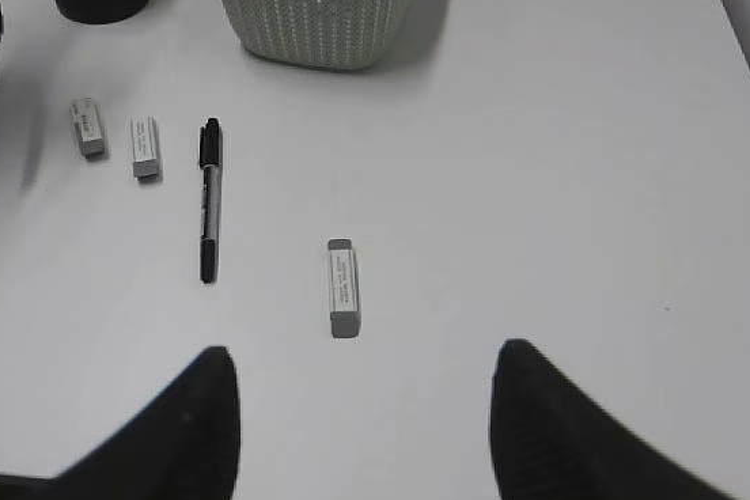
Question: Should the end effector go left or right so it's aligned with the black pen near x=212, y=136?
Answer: Left, that's it.

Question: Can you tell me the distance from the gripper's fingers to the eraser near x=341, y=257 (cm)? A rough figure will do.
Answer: 28cm in a straight line.

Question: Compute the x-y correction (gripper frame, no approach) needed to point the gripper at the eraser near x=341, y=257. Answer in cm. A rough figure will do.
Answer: Shift 1cm left and 10cm down.

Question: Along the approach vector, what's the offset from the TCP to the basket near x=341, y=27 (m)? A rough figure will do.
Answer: 0.41m in the pointing direction.

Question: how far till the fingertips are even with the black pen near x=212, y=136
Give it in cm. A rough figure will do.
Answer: Roughly 36cm.

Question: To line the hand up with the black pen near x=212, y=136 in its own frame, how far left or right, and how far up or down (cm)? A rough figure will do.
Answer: Move the gripper 10cm left and 5cm down.

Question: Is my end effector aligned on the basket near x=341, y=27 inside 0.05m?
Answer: yes

